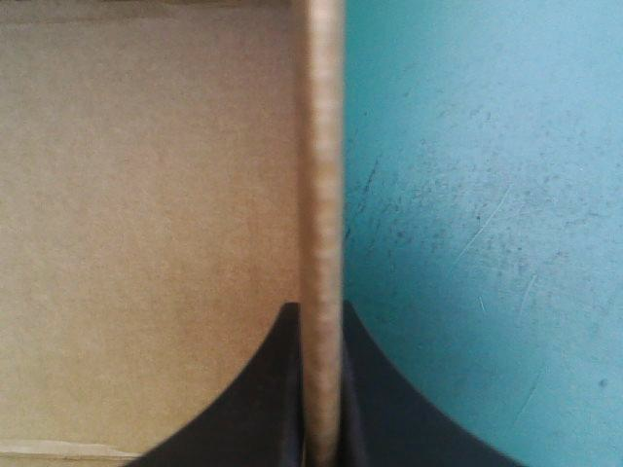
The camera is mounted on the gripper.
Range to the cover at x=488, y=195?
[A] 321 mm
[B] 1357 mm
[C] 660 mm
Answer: A
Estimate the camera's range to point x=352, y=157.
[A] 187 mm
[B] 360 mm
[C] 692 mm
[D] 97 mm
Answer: B
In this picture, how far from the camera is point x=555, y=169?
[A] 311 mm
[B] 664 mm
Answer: A
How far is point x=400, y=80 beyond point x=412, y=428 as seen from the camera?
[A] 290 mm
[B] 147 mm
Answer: A
